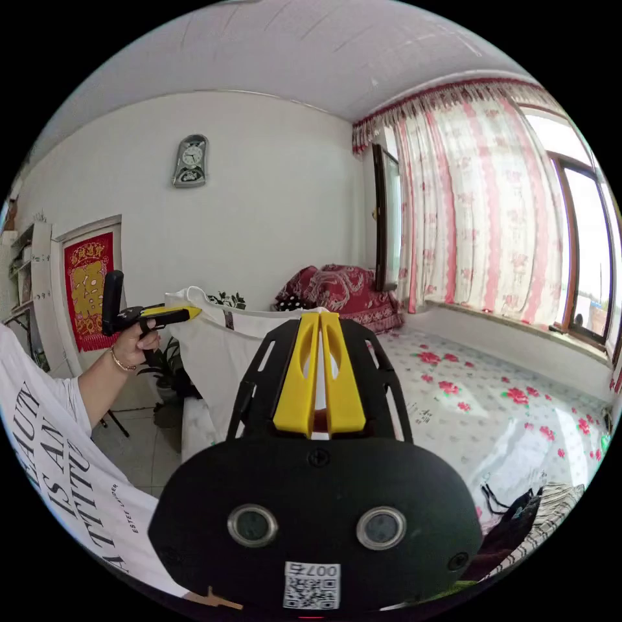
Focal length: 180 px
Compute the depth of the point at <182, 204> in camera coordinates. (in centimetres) 138.6cm.
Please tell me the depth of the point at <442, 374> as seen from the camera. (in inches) 48.1in.
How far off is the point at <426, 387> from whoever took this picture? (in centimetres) 110.9cm.
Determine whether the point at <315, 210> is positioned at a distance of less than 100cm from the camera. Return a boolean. False
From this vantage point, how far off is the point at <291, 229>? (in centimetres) 202.8cm.
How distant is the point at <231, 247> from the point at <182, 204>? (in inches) 29.4in.
